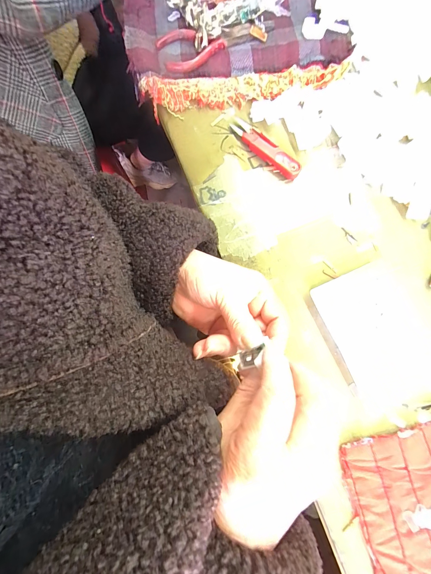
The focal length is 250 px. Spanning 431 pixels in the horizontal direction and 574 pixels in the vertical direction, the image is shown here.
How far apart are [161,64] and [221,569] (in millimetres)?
469

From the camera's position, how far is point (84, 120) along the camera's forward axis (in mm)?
517

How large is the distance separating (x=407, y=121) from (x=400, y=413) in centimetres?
36.0

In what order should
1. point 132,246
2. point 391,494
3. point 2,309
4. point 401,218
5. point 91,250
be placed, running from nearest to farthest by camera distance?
point 2,309
point 91,250
point 132,246
point 391,494
point 401,218

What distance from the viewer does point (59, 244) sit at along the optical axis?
13.4 cm

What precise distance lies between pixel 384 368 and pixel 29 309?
32.6cm

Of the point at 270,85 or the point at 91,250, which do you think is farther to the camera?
the point at 270,85

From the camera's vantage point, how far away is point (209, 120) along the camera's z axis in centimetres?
32.7

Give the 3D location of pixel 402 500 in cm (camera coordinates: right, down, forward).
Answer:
(18.3, 20.8, 24.6)

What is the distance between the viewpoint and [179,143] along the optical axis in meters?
0.32

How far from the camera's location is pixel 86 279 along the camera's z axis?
0.14 m

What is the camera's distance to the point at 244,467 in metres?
0.13

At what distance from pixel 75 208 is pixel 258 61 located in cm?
33.0

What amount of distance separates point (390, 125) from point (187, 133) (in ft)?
0.85

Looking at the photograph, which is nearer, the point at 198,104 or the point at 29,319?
the point at 29,319

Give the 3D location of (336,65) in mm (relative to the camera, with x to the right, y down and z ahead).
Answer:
(151, -278, 316)

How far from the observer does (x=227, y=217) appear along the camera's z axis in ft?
0.99

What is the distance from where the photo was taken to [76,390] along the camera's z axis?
126 millimetres

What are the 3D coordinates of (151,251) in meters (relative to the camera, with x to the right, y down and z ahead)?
(-0.052, -0.029, 0.206)

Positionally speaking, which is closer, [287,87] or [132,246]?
[132,246]

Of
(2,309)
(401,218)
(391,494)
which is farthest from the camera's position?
(401,218)

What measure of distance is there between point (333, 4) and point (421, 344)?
43.3cm

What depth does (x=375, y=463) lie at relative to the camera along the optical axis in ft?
0.83
